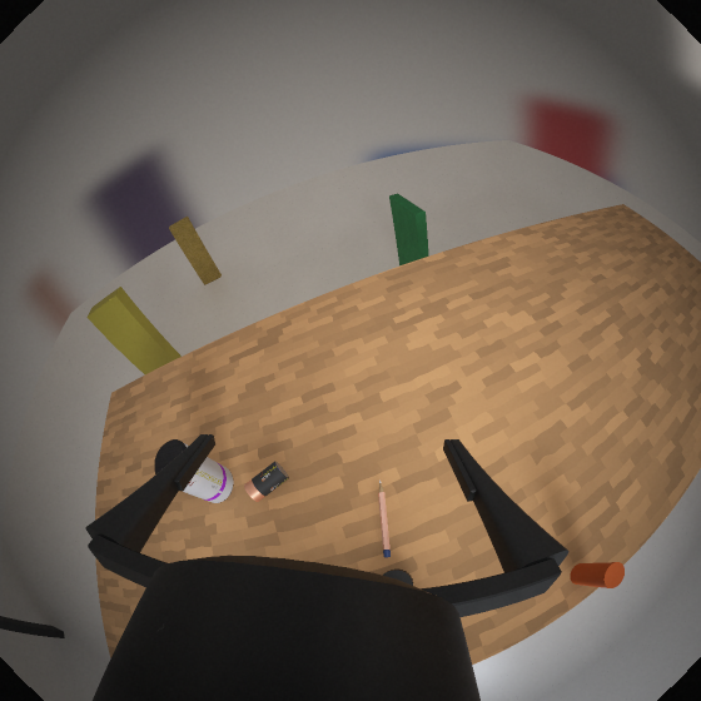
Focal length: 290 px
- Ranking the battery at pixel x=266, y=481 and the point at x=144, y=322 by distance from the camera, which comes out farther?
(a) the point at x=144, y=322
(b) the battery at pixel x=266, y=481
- a
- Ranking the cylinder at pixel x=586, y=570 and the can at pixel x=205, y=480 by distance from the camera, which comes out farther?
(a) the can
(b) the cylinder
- a
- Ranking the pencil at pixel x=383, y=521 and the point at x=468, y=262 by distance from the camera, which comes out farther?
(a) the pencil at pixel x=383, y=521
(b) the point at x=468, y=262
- b
